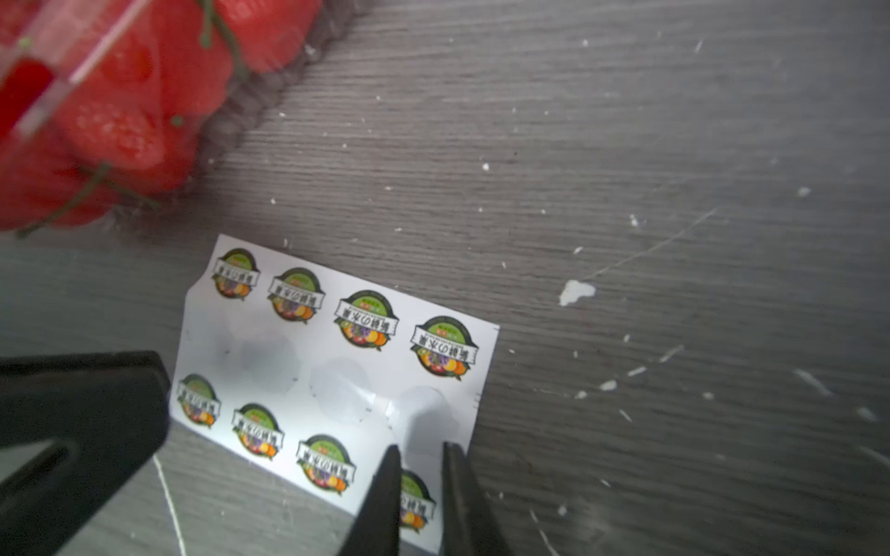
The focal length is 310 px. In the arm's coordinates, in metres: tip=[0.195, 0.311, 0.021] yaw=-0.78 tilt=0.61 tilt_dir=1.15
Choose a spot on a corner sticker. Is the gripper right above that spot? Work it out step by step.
Corner sticker: pixel (414, 503)
Where the gripper would land: (436, 448)
Error right in the picture ≈ -0.008 m
Error up in the picture ≈ -0.018 m
Picture right, in the arm's axes = (cos(yaw), sin(yaw)) = (cos(-0.78), sin(-0.78)) = (0.711, -0.703)
Picture up, in the arm's axes = (-sin(yaw), cos(yaw)) = (0.703, 0.711)
Move = error right * picture right + error up * picture up = -0.008 * (0.711, -0.703) + (-0.018) * (0.703, 0.711) = (-0.018, -0.007) m
Target = tip + move = (0.195, 0.311) + (-0.018, -0.007) = (0.177, 0.304) m
Length of the move = sqrt((-0.018)^2 + (-0.007)^2) = 0.019 m
Lined up (within 0.02 m)? 0.019 < 0.02, so yes
